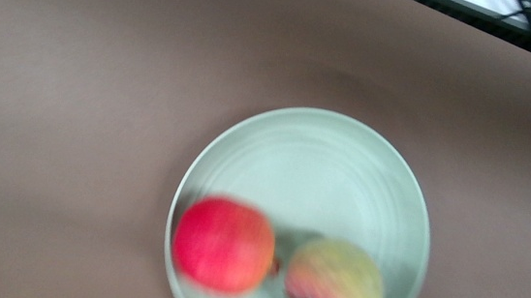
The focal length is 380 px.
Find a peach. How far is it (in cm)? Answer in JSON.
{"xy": [332, 281], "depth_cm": 28.1}
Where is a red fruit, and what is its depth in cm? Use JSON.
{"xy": [225, 239], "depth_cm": 26.6}
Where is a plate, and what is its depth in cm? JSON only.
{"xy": [311, 166], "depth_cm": 34.0}
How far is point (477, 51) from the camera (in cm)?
34.8
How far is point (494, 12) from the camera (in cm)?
35.1
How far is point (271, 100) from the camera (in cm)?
33.6
